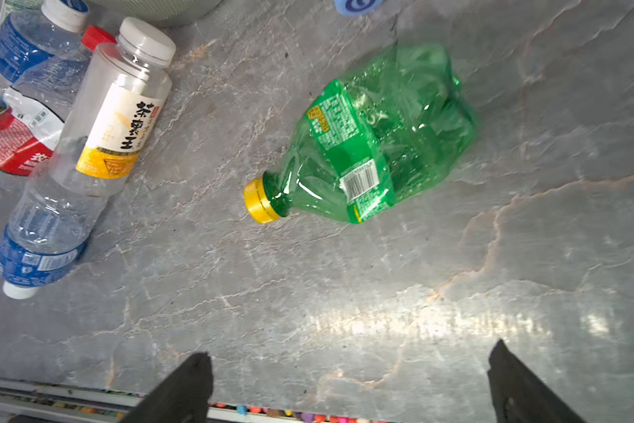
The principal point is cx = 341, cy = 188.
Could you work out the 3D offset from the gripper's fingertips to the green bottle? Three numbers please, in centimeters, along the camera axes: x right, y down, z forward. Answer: (2.2, -8.0, 10.1)
